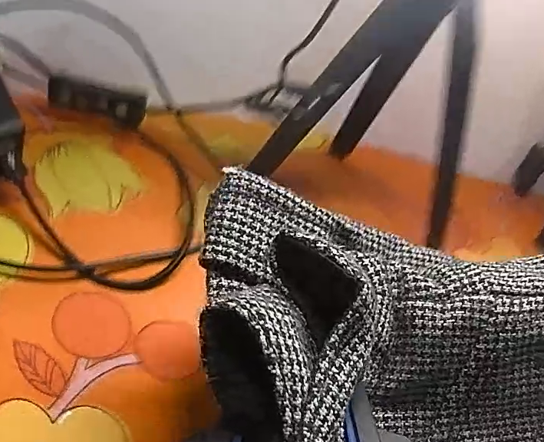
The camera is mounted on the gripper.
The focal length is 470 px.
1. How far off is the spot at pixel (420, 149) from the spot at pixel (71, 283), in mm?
300
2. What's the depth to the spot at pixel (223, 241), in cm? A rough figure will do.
12
